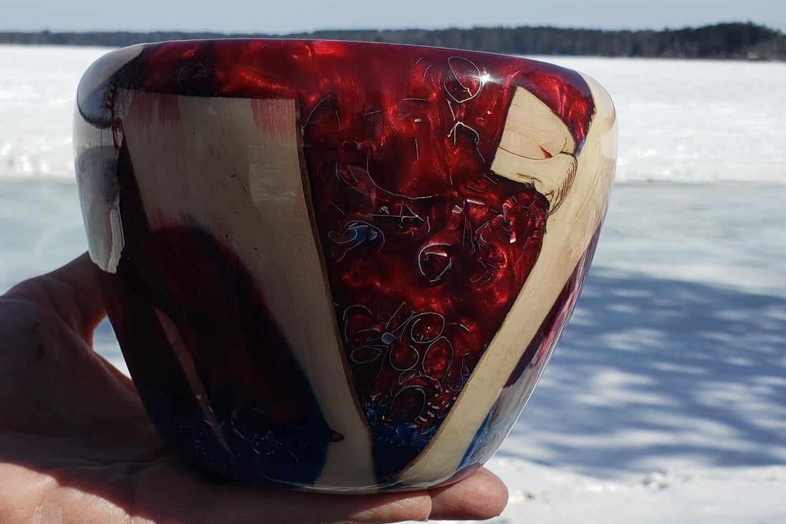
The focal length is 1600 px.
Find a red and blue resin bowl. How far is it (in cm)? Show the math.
Pixel: (339, 246)
Endpoints: (91, 242), (592, 250)
Size in the image = sqrt((592 - 91)**2 + (250 - 242)**2) = 501 px
Actual size ~ 15.0 cm
Depth = focal length * actual size / size in the image = 1600 * 15.0 / 501 = 47.9 cm
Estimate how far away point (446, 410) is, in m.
0.503
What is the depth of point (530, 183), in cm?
47.1
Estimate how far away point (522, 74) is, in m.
0.469
